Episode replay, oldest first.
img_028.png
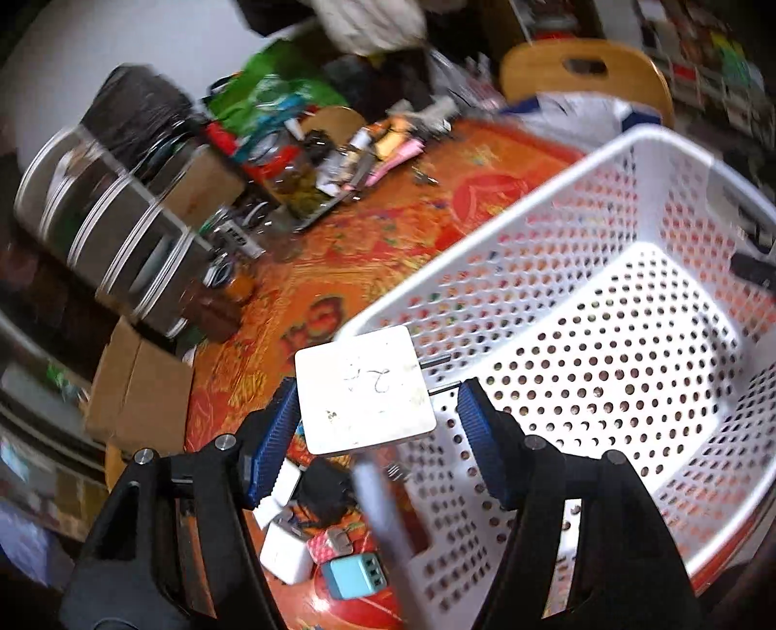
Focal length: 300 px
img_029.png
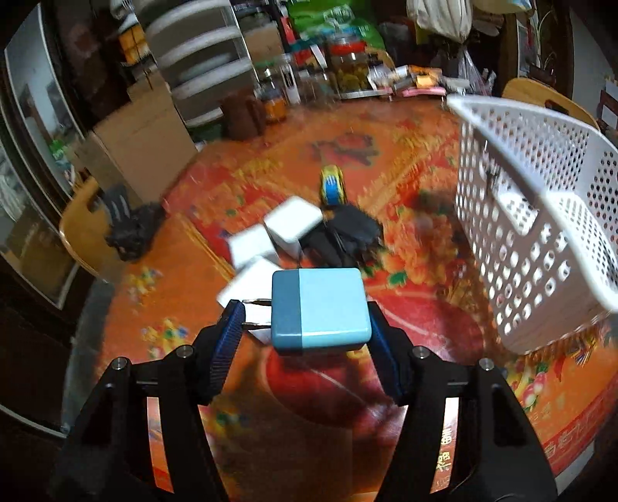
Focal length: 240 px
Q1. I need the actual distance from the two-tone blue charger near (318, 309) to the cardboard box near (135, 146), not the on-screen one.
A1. Approximately 18.9 inches

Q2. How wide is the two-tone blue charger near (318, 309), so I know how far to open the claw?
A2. Approximately 1.8 inches

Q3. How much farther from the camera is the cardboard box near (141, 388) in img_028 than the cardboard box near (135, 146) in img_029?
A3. 3.0 inches

